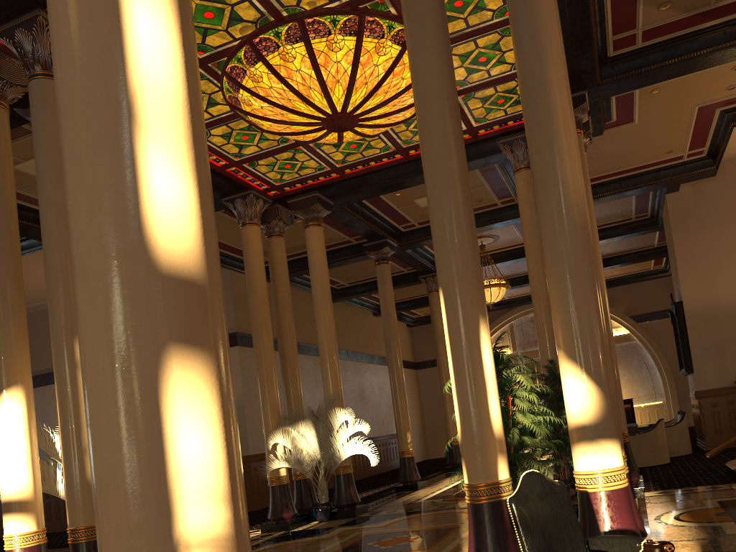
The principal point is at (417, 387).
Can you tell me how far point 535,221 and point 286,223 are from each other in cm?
471

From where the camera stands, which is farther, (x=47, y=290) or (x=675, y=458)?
(x=675, y=458)

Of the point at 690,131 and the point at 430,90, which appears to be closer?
the point at 430,90

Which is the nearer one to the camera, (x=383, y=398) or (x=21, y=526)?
(x=21, y=526)

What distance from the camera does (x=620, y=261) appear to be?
21.0m

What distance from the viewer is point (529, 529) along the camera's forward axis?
2.94 m

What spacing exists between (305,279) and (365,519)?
381 inches

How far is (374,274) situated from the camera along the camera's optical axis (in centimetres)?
1891

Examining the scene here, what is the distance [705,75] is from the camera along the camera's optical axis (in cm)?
972

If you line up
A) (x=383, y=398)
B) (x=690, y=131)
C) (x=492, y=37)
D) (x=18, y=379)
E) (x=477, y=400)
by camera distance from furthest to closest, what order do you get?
(x=383, y=398) > (x=690, y=131) > (x=492, y=37) > (x=18, y=379) > (x=477, y=400)

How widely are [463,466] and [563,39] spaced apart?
591 centimetres

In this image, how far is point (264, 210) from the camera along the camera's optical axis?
11647 mm

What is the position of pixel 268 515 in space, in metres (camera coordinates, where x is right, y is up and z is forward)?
(-2.50, -2.19, 10.65)

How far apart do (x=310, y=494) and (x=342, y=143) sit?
611 cm

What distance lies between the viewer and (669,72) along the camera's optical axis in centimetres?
888

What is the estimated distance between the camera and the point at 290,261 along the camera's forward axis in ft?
53.2

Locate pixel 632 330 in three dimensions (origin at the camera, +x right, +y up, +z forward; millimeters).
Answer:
(8525, 2243, 24875)

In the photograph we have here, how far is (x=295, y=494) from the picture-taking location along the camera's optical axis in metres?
11.5

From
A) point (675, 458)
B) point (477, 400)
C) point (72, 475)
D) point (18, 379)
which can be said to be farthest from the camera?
point (675, 458)

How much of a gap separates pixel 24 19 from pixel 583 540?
6.99 m

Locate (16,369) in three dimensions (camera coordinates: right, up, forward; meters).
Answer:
(-4.03, 0.18, 6.29)

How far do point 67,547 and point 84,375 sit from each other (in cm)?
1336

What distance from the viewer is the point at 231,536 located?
149 centimetres
